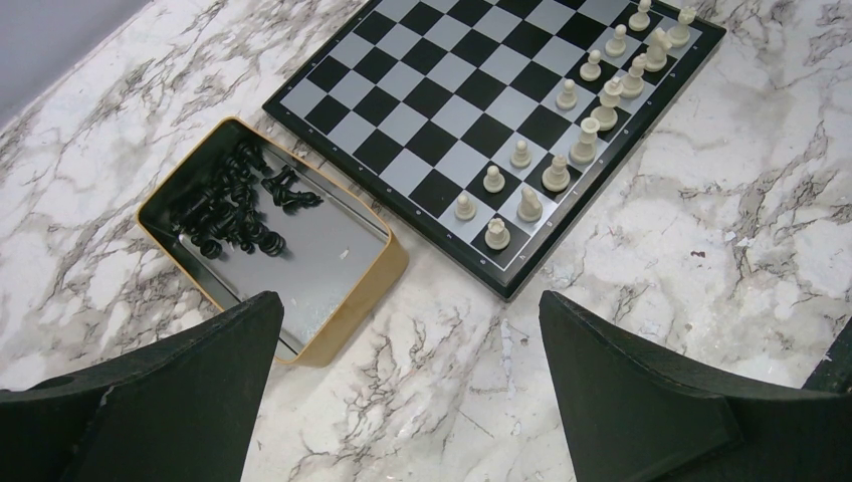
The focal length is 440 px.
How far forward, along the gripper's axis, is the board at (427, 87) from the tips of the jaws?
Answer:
261 mm
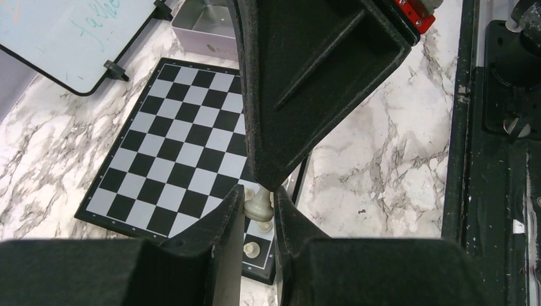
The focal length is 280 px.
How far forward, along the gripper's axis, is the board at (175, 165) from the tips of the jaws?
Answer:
155 mm
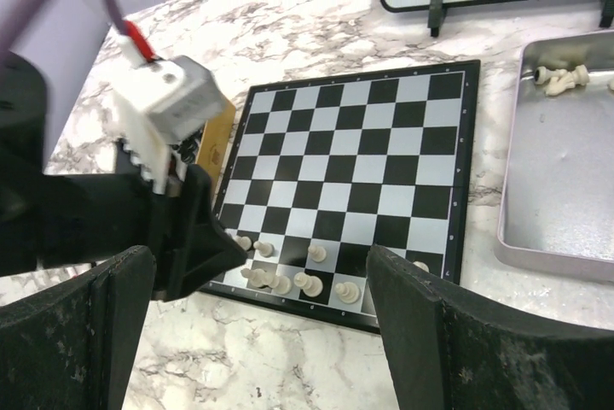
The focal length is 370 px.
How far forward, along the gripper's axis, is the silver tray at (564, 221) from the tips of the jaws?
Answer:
101 mm
